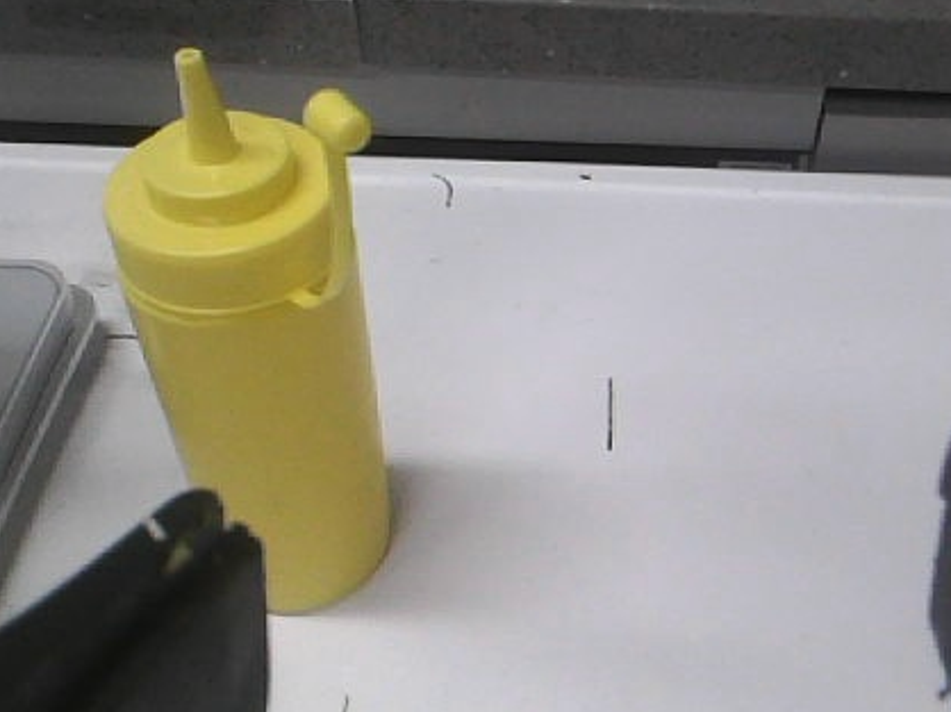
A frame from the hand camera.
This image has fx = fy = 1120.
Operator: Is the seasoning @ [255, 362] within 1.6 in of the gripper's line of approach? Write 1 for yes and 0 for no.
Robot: 0
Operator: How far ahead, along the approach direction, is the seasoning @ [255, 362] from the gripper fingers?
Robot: I'd say 167 mm.
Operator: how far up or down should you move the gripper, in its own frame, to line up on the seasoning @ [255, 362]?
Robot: Go 58 mm down.
